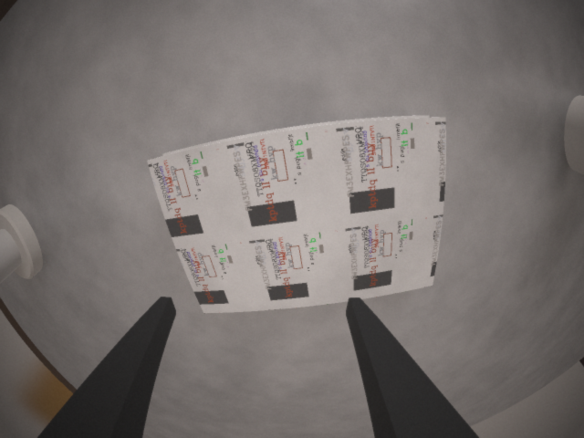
Compared with the jaws, the book located at (307,212) is off to the right.
Along its own axes, the gripper should go toward the surface at (162,384) by 16.0cm left and 24.4cm down.
Straight-line range from the fingertips to the surface at (93,272): 19.7cm.
